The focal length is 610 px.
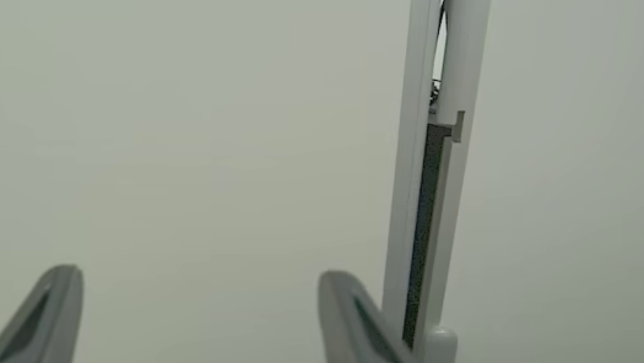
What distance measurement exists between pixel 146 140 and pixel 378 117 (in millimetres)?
247

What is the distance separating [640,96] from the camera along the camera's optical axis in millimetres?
707

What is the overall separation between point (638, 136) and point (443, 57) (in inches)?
9.14

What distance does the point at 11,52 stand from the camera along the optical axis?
0.58 meters

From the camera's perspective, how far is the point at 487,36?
664 millimetres

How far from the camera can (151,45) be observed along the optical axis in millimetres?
606

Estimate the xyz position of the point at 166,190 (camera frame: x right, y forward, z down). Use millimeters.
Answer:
(-171, 648, 9)

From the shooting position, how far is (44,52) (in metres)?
0.59

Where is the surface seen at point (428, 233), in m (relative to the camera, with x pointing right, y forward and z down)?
(0.120, 0.731, 0.062)

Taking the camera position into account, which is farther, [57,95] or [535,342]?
[535,342]

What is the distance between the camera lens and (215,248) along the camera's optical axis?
2.220 feet

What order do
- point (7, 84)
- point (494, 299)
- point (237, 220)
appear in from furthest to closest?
point (494, 299) → point (237, 220) → point (7, 84)

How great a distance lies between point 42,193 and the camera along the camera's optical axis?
0.62m

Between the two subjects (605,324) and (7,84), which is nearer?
(7,84)

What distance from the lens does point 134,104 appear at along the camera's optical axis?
0.62 m

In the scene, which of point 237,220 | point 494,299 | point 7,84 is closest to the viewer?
point 7,84

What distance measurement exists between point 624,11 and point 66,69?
22.17 inches

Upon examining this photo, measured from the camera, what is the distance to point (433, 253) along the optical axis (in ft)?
2.38

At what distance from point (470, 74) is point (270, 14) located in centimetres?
21.6

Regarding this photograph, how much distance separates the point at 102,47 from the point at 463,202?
42.4cm

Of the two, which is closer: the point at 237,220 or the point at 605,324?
the point at 237,220

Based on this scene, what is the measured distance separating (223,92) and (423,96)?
0.21m

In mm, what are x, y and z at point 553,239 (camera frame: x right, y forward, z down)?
(260, 741, 69)
